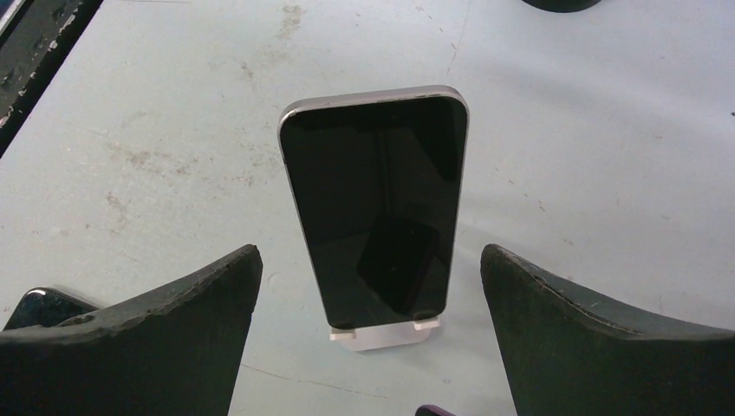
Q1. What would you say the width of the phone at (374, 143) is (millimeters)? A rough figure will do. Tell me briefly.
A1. The phone at (374, 143) is roughly 69 millimeters across.

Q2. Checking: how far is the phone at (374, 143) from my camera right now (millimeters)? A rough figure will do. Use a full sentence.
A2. From the look of it, the phone at (374, 143) is 139 millimeters from the camera.

